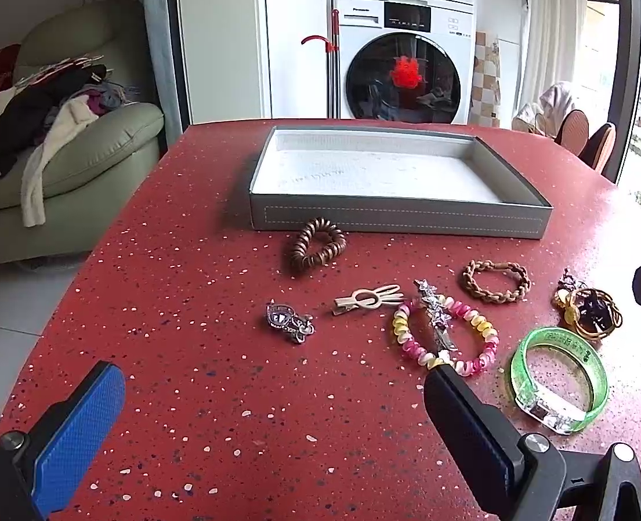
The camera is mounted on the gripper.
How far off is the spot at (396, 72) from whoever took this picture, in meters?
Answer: 1.290 m.
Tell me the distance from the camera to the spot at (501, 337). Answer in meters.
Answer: 0.216 m.
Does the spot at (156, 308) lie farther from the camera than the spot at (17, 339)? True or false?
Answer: False.
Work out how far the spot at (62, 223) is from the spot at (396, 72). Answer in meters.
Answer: 1.350 m.
